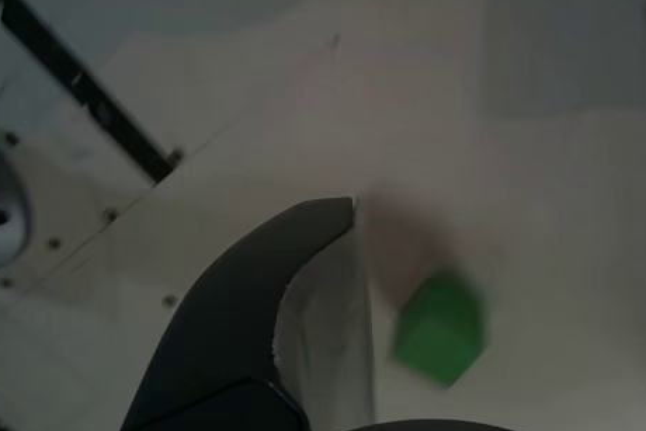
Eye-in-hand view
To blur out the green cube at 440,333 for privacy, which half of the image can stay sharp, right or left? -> left
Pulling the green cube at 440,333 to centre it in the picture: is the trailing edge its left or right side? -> right
